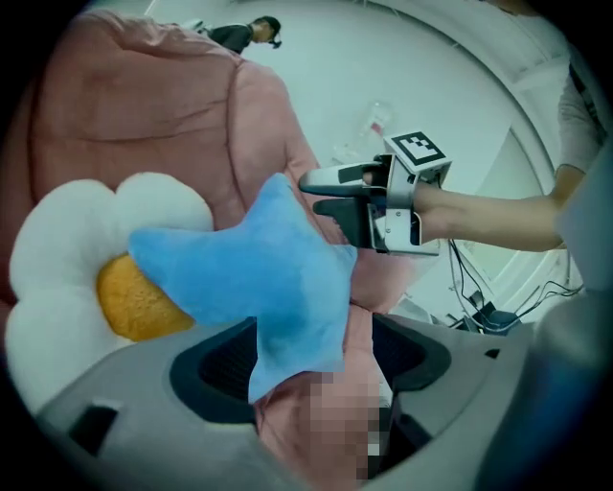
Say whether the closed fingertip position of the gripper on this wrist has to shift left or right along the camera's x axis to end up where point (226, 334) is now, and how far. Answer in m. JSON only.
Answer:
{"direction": "left", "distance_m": 0.047}

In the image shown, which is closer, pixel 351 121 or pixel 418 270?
pixel 351 121

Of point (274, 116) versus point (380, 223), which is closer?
point (380, 223)

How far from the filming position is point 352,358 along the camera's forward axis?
251mm

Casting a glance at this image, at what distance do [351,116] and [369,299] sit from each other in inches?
53.01

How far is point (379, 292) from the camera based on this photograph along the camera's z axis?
0.309 m

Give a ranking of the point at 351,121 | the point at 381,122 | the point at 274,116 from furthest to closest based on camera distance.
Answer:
the point at 351,121
the point at 381,122
the point at 274,116

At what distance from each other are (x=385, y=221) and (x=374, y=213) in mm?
51

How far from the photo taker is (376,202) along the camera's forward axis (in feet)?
0.589

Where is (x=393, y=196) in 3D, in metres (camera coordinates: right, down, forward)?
(0.083, -0.052, 0.132)

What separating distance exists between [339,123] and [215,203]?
52.06 inches

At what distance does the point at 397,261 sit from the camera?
309 mm

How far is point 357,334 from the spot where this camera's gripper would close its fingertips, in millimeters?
241

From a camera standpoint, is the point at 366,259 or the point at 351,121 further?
the point at 351,121

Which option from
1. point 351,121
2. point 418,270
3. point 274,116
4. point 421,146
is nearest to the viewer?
point 421,146

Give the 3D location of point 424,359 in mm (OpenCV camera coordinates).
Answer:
(40, 39, 35)

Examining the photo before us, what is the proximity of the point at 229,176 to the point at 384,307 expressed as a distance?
0.458 m

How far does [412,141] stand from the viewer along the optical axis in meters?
0.128

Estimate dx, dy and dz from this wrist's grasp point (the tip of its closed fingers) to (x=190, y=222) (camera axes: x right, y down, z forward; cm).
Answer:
(-17.0, -8.6, 5.0)

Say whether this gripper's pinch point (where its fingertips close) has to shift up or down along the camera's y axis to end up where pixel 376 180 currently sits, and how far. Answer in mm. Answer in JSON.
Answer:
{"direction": "up", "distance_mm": 131}

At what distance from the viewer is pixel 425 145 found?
0.123m

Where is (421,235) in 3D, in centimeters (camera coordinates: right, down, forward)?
(12.4, -1.4, 14.0)

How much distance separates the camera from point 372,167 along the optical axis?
148 millimetres

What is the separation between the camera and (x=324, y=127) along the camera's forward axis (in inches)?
42.52

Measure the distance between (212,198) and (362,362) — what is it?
44.2 centimetres

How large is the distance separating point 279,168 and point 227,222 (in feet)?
0.520

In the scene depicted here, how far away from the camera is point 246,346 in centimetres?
6.5
